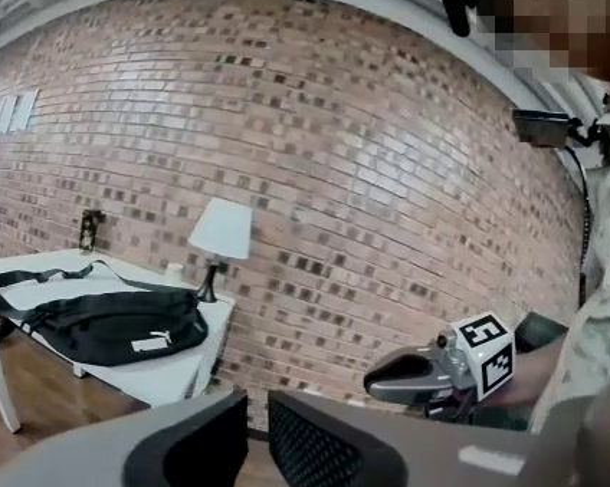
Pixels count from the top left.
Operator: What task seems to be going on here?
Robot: Someone seems to be using hand-held grippers near a table, perhaps to handle the things on it.
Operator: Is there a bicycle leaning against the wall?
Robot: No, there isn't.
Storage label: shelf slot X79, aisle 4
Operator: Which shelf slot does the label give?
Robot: X79
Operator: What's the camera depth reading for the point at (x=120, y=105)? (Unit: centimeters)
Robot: 74.2 cm.
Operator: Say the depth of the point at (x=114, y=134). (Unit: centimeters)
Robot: About 74.2 cm.
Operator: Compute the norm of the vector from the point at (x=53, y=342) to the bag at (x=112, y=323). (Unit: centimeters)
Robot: 11.7 cm or so.
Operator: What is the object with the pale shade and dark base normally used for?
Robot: Lighting a room.
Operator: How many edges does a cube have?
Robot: A cube has twelve edges.
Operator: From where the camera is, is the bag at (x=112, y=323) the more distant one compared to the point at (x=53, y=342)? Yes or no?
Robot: yes
